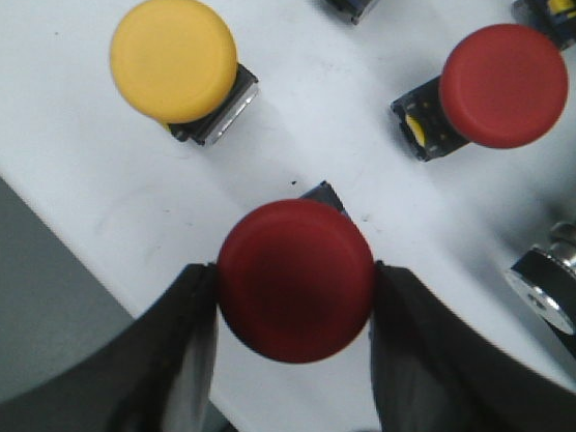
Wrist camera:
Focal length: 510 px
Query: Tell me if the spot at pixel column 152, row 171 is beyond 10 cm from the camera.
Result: Yes
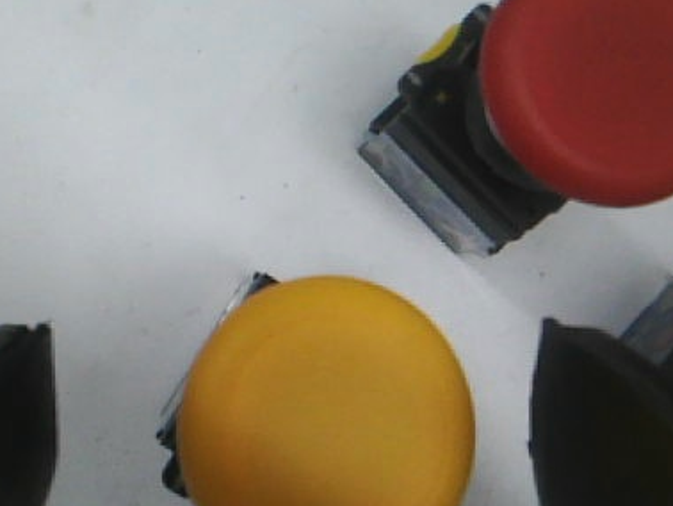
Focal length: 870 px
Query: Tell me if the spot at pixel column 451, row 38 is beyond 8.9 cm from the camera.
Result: Yes
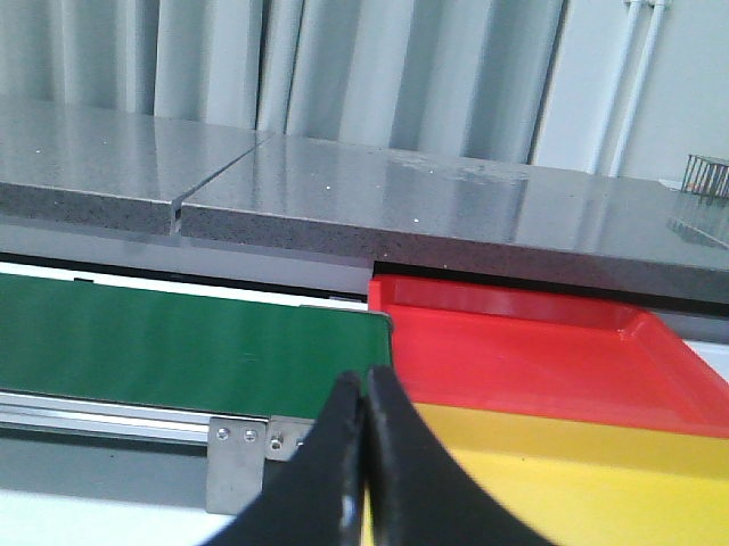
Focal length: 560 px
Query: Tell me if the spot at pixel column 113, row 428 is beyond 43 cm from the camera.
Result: No
